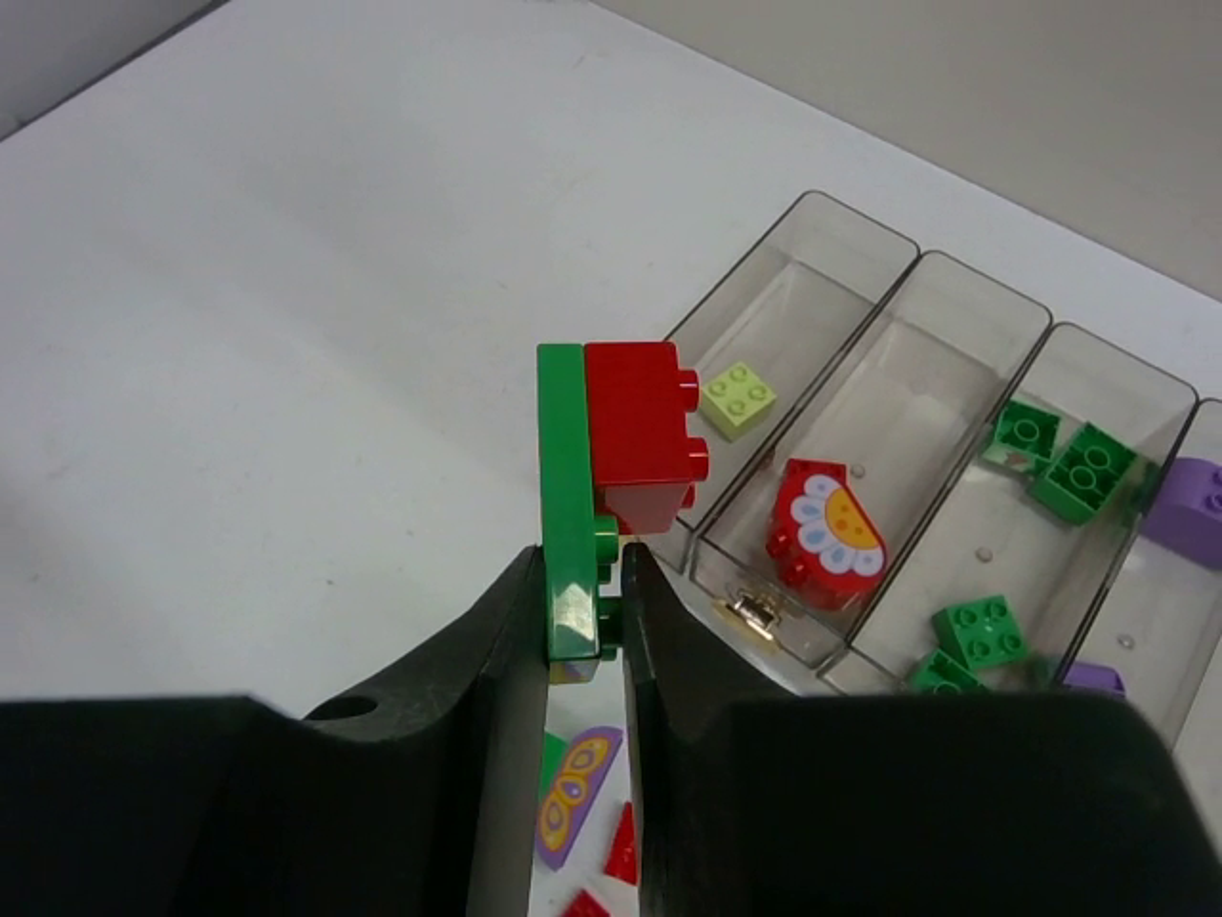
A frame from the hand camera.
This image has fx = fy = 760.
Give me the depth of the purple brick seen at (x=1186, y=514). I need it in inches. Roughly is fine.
About 15 in.
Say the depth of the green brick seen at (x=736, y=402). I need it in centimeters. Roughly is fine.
About 42 cm.
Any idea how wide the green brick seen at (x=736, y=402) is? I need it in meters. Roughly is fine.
About 0.04 m.
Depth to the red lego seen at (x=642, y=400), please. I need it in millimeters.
About 152 mm.
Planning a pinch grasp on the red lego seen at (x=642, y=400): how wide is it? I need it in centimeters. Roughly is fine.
About 2 cm.
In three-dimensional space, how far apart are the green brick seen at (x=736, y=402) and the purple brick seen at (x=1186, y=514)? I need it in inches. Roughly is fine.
About 9 in.
